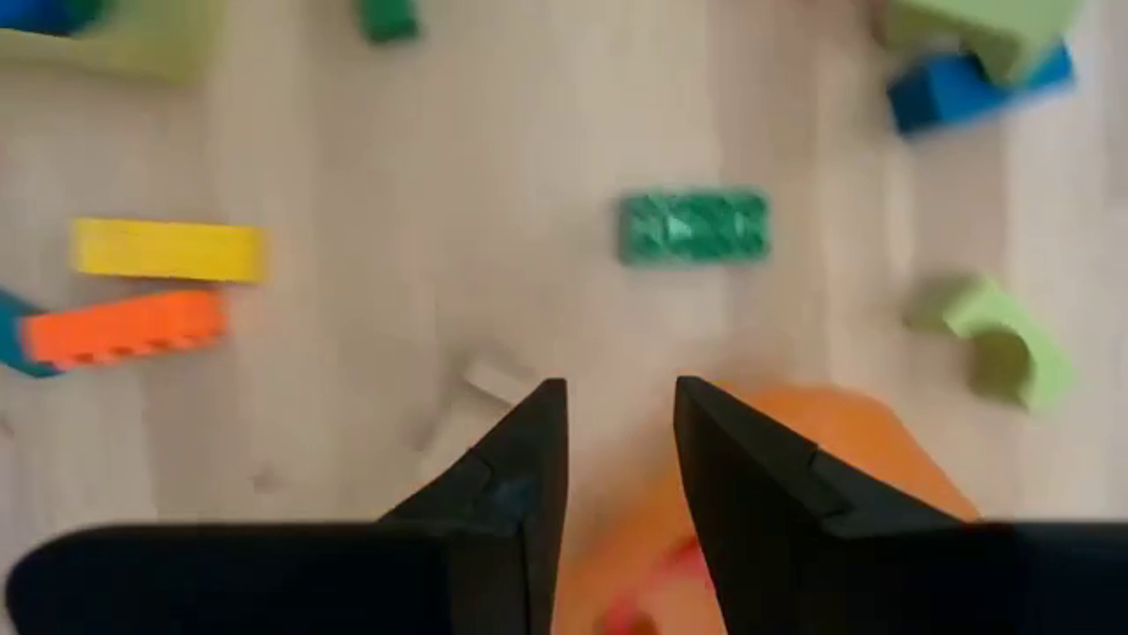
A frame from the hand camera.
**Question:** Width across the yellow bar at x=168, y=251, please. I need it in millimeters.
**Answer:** It's about 25 mm across.

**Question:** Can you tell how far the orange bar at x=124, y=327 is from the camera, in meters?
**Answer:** The orange bar at x=124, y=327 sits about 0.238 m away.

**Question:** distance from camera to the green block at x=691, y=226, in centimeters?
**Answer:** Depth: 25.4 cm.

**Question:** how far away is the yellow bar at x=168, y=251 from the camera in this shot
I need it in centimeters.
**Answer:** It's roughly 25.0 cm from the lens.

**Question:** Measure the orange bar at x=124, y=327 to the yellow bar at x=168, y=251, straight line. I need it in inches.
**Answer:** That's roughly 1.4 in.

